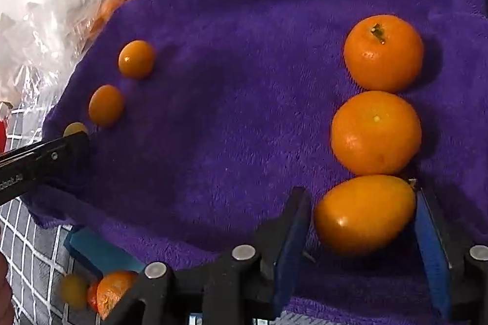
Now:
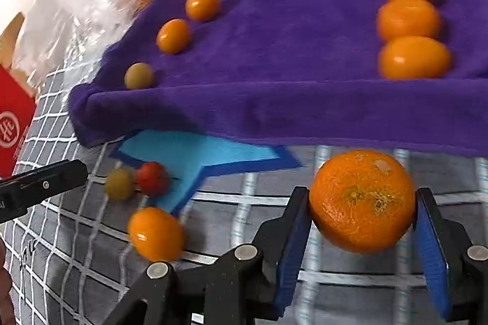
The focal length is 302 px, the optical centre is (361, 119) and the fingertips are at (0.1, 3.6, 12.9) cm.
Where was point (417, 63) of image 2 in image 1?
[375, 223]
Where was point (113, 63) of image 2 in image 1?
[51, 134]
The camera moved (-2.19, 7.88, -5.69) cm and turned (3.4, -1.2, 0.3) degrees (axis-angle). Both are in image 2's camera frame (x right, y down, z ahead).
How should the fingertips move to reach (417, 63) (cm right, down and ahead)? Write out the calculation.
In image 1: (375, 223)
Lens distortion: small
Corrected for the turn = (375, 223) rotated by (-3.4, 1.2, -0.3) degrees = (382, 244)
Disparity in y = 244 − 63 = 181 px
Pixels from centre = 244 − 119 = 125 px
Depth = (focal length × move down − pixels from centre × move ahead) ÷ disparity = (302 × 7.88 − 125 × (-5.69)) ÷ 181 = (2379.76 − (-711.25)) ÷ 181 = 3091.01 ÷ 181 = 17.1 cm
Right of the camera = (x − centre x) × depth ÷ focal length = (417 − 361) × 17.1 ÷ 302 = 3.2 cm
Down from the camera = (y − centre y) × depth ÷ focal length = (63 − 119) × 17.1 ÷ 302 = -3.2 cm
Offset = (right, down, depth) − fingertips = (3.2, -3.2, 17.1) − (0.1, 3.6, 12.9) = (3.1, -6.8, 4.2) cm
Would closing now pinch that exact spot? no
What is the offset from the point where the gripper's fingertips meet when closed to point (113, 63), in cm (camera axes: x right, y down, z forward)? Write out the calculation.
In image 1: (51, 134)
Lens distortion: too large to triangulate
Depth ≈ 21.3 cm
Right of the camera ≈ -23.8 cm
Down from the camera ≈ -5.4 cm
Offset = (right, down, depth) − fingertips = (-23.8, -5.4, 21.3) − (0.1, 3.6, 12.9) = (-23.9, -9.0, 8.4) cm
Would closing now pinch that exact spot? no
